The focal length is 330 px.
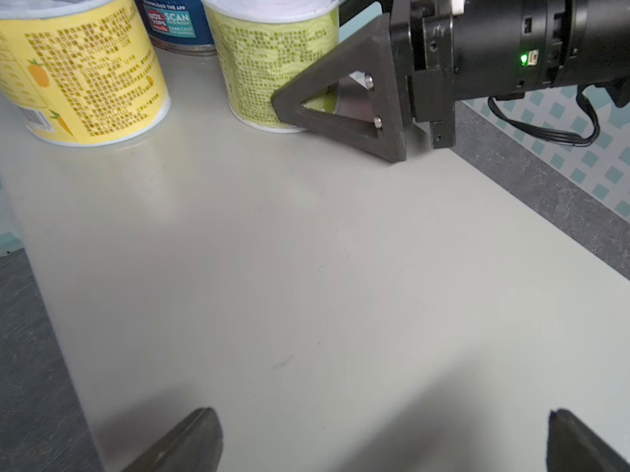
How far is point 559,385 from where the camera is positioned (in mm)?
114

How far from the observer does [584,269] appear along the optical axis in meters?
0.144

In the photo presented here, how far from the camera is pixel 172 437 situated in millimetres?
87

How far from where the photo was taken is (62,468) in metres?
0.435

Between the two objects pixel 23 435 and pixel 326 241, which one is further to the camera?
pixel 23 435

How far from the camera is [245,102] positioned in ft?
0.689

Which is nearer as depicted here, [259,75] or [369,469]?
[369,469]

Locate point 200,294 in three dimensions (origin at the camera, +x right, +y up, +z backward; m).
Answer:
(-0.046, -0.023, -0.151)

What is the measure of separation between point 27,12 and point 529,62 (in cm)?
22.7

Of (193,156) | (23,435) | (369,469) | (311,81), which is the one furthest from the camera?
(23,435)

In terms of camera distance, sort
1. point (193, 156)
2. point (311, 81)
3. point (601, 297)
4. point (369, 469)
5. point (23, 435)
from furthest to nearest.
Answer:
point (23, 435) → point (193, 156) → point (311, 81) → point (601, 297) → point (369, 469)

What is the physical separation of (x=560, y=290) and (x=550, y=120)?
78.2cm

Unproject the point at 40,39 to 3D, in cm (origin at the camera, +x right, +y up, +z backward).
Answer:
(-11.6, 8.0, -17.2)

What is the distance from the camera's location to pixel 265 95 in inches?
7.91

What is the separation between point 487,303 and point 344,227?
0.251 ft

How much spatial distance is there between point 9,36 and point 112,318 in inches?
4.78

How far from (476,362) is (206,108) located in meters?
0.212

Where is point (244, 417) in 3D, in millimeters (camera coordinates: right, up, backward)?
(-23, -59, -120)

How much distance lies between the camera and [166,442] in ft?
0.282

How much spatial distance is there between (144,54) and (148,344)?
5.91 inches

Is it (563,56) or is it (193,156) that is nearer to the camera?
(563,56)

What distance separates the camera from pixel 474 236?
0.524 feet

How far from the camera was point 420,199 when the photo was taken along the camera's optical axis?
0.579 feet
